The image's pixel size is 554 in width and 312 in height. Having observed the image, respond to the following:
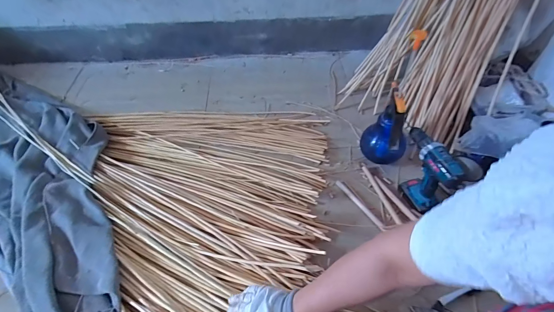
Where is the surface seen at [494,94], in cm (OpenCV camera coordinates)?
(69.9, -19.9, 91.7)

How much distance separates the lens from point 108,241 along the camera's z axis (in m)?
0.692

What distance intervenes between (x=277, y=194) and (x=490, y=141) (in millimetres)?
593

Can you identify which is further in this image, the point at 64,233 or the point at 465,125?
the point at 465,125

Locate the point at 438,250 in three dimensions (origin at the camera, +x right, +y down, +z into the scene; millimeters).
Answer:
(169, 99, 299)

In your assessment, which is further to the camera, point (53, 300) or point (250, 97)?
point (250, 97)

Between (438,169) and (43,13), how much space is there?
4.791 feet

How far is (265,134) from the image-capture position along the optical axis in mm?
1002

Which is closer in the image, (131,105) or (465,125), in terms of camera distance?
(465,125)

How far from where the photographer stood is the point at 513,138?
72.5cm

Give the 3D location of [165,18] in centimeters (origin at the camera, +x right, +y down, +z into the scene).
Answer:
(-44.3, -54.5, 113.2)

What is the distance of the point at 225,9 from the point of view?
3.722ft

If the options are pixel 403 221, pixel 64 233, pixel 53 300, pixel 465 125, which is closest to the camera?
pixel 53 300

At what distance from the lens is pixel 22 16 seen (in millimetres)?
1078

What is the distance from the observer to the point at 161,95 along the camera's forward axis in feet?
3.769

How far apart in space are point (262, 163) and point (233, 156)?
104 millimetres

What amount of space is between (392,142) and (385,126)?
0.063 metres

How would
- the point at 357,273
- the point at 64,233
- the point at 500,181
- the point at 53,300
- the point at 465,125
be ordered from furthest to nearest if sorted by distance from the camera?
1. the point at 465,125
2. the point at 64,233
3. the point at 53,300
4. the point at 357,273
5. the point at 500,181

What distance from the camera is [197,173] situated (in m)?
0.896

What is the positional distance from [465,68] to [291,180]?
666mm

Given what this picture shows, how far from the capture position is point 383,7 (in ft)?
3.976

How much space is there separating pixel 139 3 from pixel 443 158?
3.820 ft

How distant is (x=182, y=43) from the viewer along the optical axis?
122.3 centimetres
